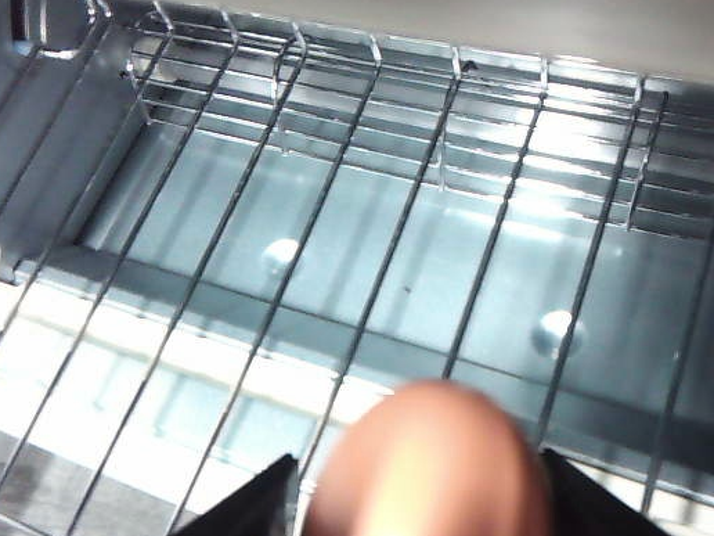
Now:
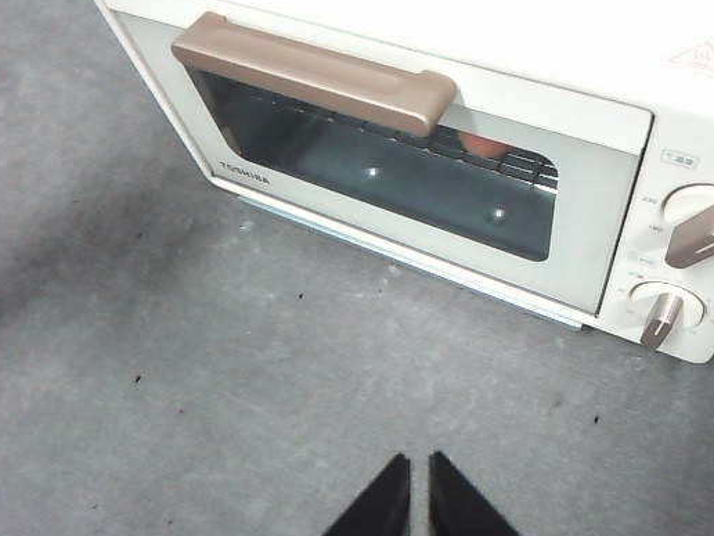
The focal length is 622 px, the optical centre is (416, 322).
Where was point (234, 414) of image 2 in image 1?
out of view
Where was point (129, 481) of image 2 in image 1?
out of view
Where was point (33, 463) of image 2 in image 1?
out of view
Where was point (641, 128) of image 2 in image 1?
out of view
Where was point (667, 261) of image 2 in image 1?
out of view
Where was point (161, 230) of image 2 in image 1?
out of view
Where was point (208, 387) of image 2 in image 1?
out of view
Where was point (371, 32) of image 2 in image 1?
out of view
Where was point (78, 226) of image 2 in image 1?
out of view
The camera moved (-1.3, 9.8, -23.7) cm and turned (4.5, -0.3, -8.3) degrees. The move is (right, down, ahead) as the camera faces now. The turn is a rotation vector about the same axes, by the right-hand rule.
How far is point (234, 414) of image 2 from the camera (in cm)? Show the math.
Match in image 1: out of view, so can't triangulate
Depth ≈ 40.8 cm
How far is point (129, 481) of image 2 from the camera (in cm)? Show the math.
Match in image 1: out of view, so can't triangulate
Depth ≈ 39.5 cm
